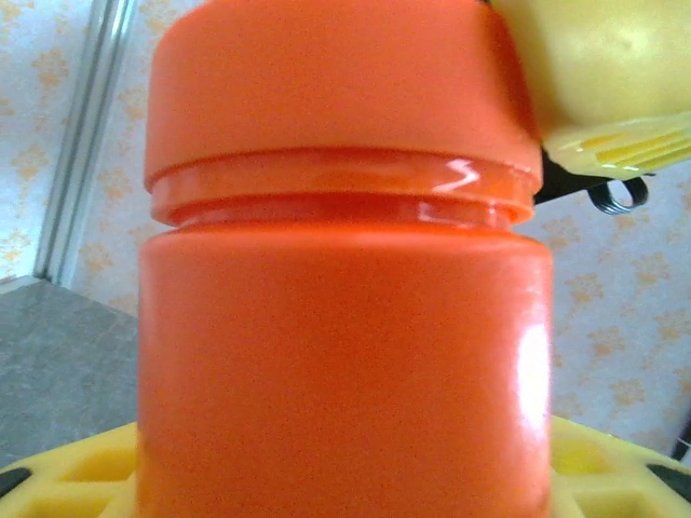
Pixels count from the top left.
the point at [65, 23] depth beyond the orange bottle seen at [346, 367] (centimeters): 48
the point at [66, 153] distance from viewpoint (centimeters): 60
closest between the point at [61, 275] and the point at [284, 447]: point at [284, 447]
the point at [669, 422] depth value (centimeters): 66
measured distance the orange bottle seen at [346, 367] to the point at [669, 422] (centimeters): 83
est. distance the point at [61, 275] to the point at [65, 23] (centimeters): 36
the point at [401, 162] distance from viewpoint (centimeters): 5
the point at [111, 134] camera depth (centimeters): 62
